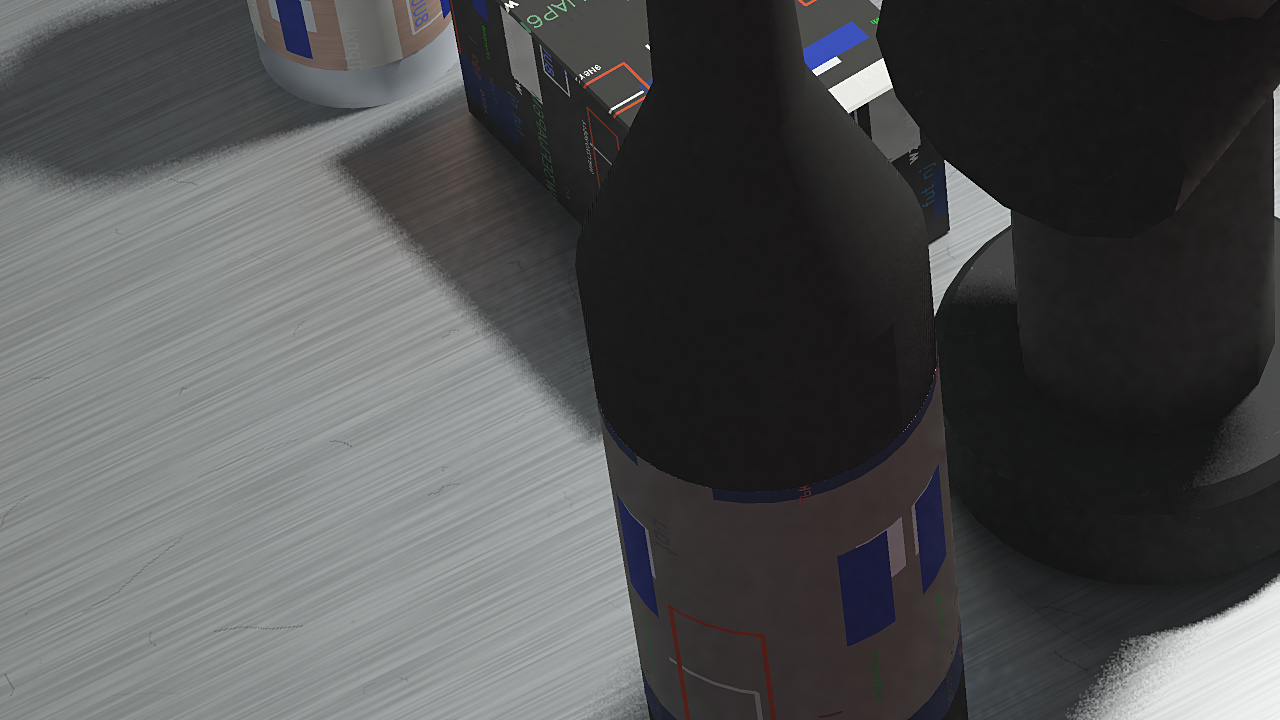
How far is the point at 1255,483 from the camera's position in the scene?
1.207 meters

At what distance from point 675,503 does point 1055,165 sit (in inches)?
4.95

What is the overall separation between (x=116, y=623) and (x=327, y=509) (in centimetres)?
6.2

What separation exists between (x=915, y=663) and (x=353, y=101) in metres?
0.304

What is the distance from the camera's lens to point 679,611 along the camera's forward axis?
1.114m

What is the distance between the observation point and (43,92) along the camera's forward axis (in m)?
1.382

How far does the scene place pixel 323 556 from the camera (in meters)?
1.263

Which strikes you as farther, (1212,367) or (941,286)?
(941,286)

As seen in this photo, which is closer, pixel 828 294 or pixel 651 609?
pixel 828 294

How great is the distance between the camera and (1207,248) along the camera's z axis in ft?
3.841

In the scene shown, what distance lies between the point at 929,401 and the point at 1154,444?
14.5cm

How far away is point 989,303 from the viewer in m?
1.250

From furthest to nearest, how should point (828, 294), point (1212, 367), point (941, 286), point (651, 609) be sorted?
point (941, 286) > point (1212, 367) > point (651, 609) > point (828, 294)

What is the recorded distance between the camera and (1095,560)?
122.3 cm

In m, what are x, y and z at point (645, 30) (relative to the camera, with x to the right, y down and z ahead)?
(0.001, -0.085, 1.282)

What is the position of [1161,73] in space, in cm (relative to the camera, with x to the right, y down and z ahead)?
(11.5, -6.3, 109.0)

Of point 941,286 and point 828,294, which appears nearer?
point 828,294

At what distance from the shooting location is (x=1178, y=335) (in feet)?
3.907

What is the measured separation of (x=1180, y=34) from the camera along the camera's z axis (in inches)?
43.09

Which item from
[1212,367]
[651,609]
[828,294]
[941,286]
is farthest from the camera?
[941,286]

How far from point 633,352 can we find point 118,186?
340 millimetres

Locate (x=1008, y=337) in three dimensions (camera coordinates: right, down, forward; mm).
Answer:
(92, -6, 1242)
